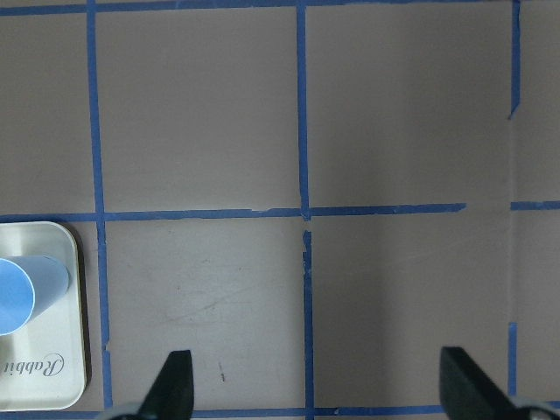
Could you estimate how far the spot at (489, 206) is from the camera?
47 centimetres.
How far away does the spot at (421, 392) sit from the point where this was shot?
48 centimetres.
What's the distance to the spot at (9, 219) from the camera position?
48 centimetres.
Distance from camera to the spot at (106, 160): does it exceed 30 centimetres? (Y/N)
Y.
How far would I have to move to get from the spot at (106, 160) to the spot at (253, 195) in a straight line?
18 centimetres.
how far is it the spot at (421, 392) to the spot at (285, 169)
31 centimetres.
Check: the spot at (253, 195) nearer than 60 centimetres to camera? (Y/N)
Y.
